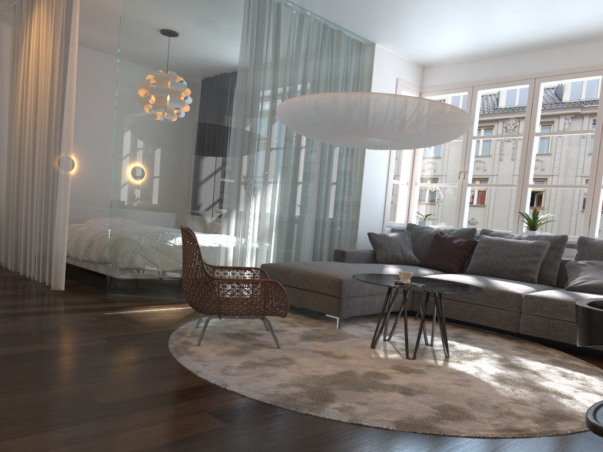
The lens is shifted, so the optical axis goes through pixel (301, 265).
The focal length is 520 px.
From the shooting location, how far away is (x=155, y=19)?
12.7 ft

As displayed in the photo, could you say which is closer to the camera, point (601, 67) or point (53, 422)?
point (53, 422)

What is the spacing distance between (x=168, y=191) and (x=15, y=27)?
2907 millimetres

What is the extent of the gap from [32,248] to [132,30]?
2.30 m

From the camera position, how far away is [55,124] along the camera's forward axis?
4495 millimetres

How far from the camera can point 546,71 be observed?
530 cm

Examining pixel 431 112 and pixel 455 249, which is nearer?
pixel 431 112

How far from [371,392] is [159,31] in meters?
3.08

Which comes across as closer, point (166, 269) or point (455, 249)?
point (166, 269)

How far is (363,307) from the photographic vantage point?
4184 millimetres

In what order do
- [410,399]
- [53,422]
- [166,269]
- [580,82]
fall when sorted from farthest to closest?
[580,82]
[166,269]
[410,399]
[53,422]

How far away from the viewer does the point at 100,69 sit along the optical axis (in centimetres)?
687

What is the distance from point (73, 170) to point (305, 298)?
13.8ft

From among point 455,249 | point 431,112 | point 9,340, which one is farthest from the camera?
point 455,249

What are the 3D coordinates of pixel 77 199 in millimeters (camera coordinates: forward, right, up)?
(6865, -2954, 862)

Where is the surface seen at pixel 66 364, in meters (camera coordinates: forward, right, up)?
(2.62, -1.18, -0.50)

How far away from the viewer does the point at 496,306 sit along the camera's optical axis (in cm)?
411

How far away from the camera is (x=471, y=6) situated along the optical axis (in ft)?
14.9

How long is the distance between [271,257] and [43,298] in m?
1.99

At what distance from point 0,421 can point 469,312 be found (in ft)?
11.2

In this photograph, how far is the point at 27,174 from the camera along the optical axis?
501cm

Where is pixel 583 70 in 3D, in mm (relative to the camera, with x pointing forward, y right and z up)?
(5048, 2737, 1884)

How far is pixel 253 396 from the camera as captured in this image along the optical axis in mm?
2350
